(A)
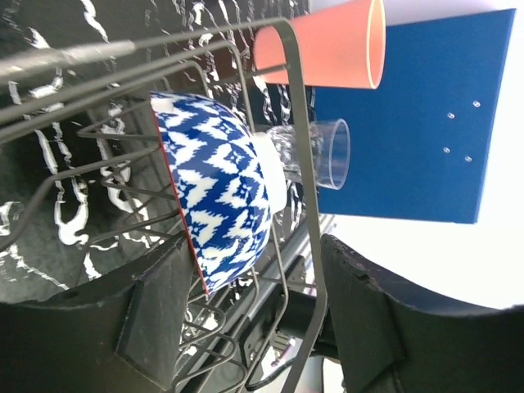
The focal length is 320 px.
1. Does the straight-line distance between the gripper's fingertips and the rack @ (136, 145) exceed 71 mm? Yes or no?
yes
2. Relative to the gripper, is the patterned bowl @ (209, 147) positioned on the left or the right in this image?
left
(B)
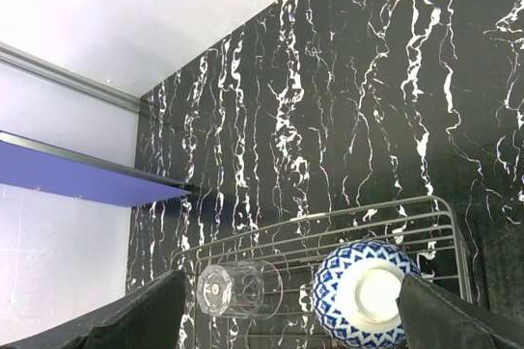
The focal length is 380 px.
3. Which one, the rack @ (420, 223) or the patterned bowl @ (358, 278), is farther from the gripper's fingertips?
the rack
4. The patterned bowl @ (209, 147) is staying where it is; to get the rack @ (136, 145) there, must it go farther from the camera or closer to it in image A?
closer
